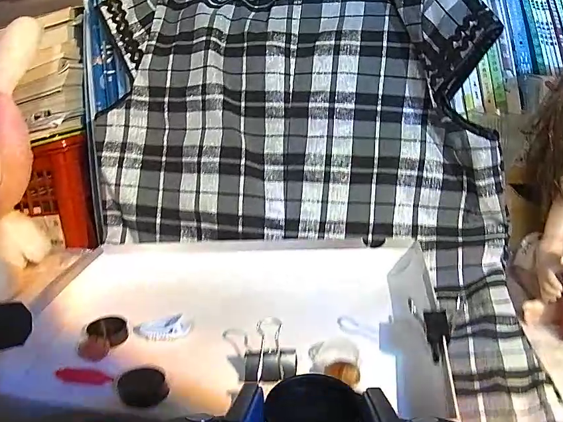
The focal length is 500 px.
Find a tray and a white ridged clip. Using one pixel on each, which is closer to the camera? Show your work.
Tray: pixel (251, 280), depth: about 43.7 cm
White ridged clip: pixel (165, 328), depth: about 36.9 cm
Comparison: 36.9 < 43.7
Closer to the camera: white ridged clip
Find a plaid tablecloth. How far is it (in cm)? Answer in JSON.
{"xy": [482, 373], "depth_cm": 31.2}
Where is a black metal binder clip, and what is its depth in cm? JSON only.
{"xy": [270, 363], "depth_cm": 31.6}
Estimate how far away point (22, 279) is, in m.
0.47
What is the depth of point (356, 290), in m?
0.42
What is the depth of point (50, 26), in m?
0.47
